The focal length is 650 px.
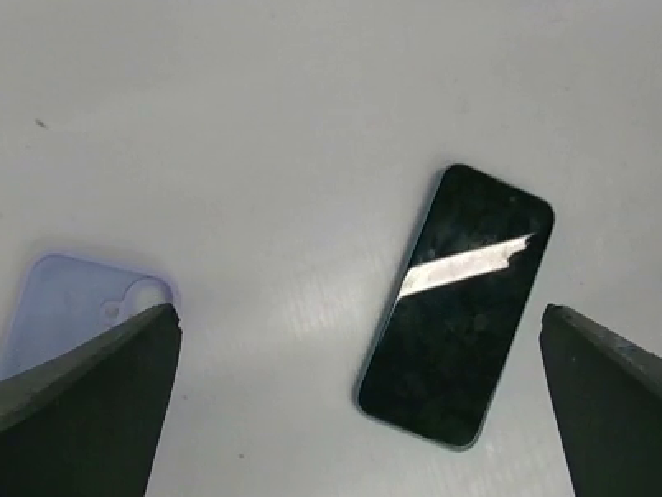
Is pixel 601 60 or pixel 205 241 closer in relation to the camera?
pixel 205 241

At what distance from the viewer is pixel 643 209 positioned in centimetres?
36.7

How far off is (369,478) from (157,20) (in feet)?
0.874

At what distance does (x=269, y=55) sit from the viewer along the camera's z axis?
1.159 ft

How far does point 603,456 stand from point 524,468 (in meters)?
0.252

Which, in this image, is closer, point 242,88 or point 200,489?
point 200,489

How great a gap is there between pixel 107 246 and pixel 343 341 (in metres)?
0.129

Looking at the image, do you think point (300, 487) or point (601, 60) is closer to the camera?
point (300, 487)

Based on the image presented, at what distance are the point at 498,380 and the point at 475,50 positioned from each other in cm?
18.7

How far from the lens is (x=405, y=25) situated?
36.4 centimetres

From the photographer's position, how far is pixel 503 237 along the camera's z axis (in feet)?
1.154

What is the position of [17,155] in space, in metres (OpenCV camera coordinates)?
(-0.159, -0.047, 0.330)

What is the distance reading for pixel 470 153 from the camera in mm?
359

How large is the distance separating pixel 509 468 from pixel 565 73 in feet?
0.743

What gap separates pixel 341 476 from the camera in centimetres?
33.1

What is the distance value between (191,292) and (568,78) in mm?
246

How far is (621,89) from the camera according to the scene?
0.374m

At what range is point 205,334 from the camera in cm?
33.1

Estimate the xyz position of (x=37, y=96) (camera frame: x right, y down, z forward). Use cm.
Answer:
(-15.1, -7.8, 33.6)

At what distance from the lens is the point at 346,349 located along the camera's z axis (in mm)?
339

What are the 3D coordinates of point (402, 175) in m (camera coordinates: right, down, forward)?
(0.038, -0.040, 0.354)
